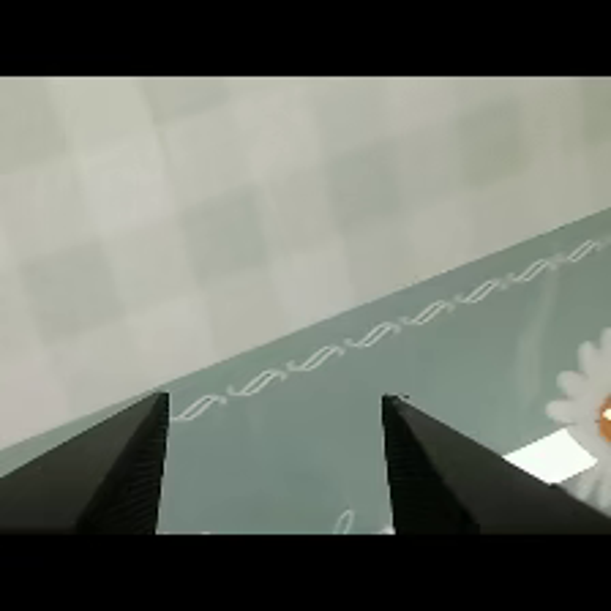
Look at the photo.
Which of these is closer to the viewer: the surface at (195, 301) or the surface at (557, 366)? the surface at (195, 301)
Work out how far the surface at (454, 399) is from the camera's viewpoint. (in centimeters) 38.7 cm
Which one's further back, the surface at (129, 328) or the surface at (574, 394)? the surface at (574, 394)
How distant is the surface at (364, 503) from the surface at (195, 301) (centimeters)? 15.6 cm
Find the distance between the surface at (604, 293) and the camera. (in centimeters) 40.5 cm
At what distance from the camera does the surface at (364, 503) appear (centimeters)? 38.0 cm
